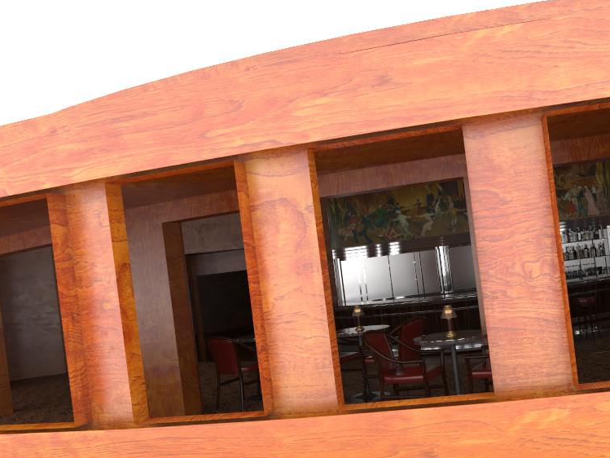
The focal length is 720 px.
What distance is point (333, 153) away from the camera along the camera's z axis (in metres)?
5.51

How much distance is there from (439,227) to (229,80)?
1215 cm

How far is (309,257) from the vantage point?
13.4 feet

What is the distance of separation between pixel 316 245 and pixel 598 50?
179cm

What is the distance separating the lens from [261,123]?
3965 millimetres

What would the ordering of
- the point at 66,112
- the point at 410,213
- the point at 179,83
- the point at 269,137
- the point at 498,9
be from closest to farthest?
the point at 269,137, the point at 66,112, the point at 498,9, the point at 179,83, the point at 410,213

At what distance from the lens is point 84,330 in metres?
4.60

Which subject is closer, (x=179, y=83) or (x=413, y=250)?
(x=179, y=83)

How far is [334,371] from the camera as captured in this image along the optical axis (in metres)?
3.89

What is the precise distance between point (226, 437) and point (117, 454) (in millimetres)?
720

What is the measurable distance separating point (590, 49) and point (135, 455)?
3328mm

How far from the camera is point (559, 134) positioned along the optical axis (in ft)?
19.2

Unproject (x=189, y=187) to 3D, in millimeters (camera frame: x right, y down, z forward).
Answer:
(-1019, -360, 6497)

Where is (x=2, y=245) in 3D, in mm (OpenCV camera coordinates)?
(-3662, 210, 8991)

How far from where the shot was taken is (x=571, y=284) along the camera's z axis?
1242 cm

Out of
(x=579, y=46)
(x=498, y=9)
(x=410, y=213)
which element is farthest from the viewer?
(x=410, y=213)

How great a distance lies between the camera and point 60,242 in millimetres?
4562

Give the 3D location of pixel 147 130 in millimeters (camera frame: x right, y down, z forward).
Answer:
(-887, -553, 4192)

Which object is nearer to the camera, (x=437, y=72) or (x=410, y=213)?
(x=437, y=72)

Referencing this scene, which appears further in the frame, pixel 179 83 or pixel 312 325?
pixel 179 83

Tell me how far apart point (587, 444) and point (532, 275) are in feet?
2.99

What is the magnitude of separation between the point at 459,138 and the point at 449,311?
1415 mm

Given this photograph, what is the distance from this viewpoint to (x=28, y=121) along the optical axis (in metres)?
4.50
